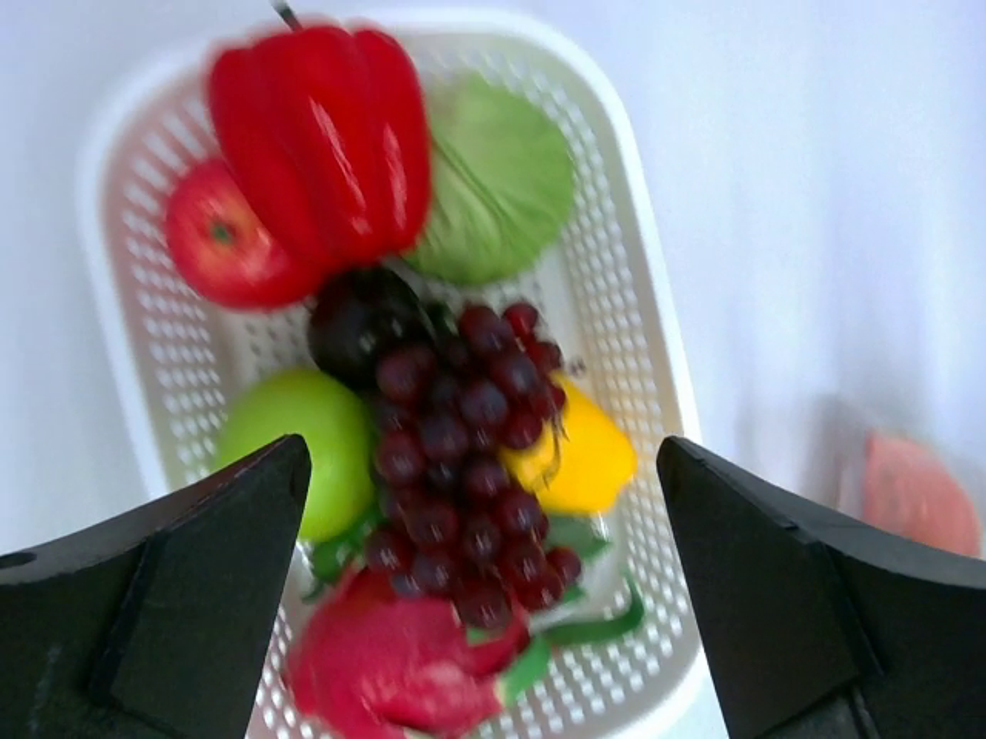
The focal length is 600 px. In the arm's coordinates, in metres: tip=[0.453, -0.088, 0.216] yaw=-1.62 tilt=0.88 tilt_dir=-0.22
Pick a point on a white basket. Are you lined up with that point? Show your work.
White basket: pixel (187, 354)
Where the gripper would land, going straight down: (441, 421)
Error right in the picture ≈ -0.114 m
Error up in the picture ≈ 0.026 m
Picture right, in the arm's axes = (cos(yaw), sin(yaw)) = (cos(-1.62), sin(-1.62)) = (-0.049, -0.999)
Picture up, in the arm's axes = (-sin(yaw), cos(yaw)) = (0.999, -0.049)
Move = error right × picture right + error up × picture up = -0.114 × (-0.049, -0.999) + 0.026 × (0.999, -0.049) = (0.032, 0.113) m
New position = tip + move = (0.453, -0.088) + (0.032, 0.113) = (0.485, 0.025) m
Distance to move = √(0.032² + 0.113²) = 0.117 m
Lined up (within 0.02 m)? 0.117 ≥ 0.02, so no
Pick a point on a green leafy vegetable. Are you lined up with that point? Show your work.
Green leafy vegetable: pixel (501, 157)
Where the gripper would land, going straight down: (441, 421)
Error right in the picture ≈ 0.027 m
Error up in the picture ≈ 0.115 m
Picture right, in the arm's axes = (cos(yaw), sin(yaw)) = (cos(-1.62), sin(-1.62)) = (-0.049, -0.999)
Picture up, in the arm's axes = (-sin(yaw), cos(yaw)) = (0.999, -0.049)
Move = error right × picture right + error up × picture up = 0.027 × (-0.049, -0.999) + 0.115 × (0.999, -0.049) = (0.114, -0.033) m
New position = tip + move = (0.453, -0.088) + (0.114, -0.033) = (0.567, -0.121) m
Distance to move = √(0.114² + (-0.033)²) = 0.119 m
Lined up (within 0.02 m)? 0.119 ≥ 0.02, so no
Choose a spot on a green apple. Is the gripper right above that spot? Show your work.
Green apple: pixel (299, 401)
Where the gripper would land, going straight down: (441, 421)
Error right in the picture ≈ -0.059 m
Error up in the picture ≈ 0.006 m
Picture right, in the arm's axes = (cos(yaw), sin(yaw)) = (cos(-1.62), sin(-1.62)) = (-0.049, -0.999)
Picture up, in the arm's axes = (-sin(yaw), cos(yaw)) = (0.999, -0.049)
Move = error right × picture right + error up × picture up = -0.059 × (-0.049, -0.999) + 0.006 × (0.999, -0.049) = (0.009, 0.059) m
New position = tip + move = (0.453, -0.088) + (0.009, 0.059) = (0.462, -0.029) m
Distance to move = √(0.009² + 0.059²) = 0.060 m
Lined up (within 0.02 m)? 0.060 ≥ 0.02, so no
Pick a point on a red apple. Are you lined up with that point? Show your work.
Red apple: pixel (227, 257)
Where the gripper would land, going straight down: (441, 421)
Error right in the picture ≈ -0.089 m
Error up in the picture ≈ 0.068 m
Picture right, in the arm's axes = (cos(yaw), sin(yaw)) = (cos(-1.62), sin(-1.62)) = (-0.049, -0.999)
Picture up, in the arm's axes = (-sin(yaw), cos(yaw)) = (0.999, -0.049)
Move = error right × picture right + error up × picture up = -0.089 × (-0.049, -0.999) + 0.068 × (0.999, -0.049) = (0.072, 0.086) m
New position = tip + move = (0.453, -0.088) + (0.072, 0.086) = (0.525, -0.002) m
Distance to move = √(0.072² + 0.086²) = 0.112 m
Lined up (within 0.02 m)? 0.112 ≥ 0.02, so no
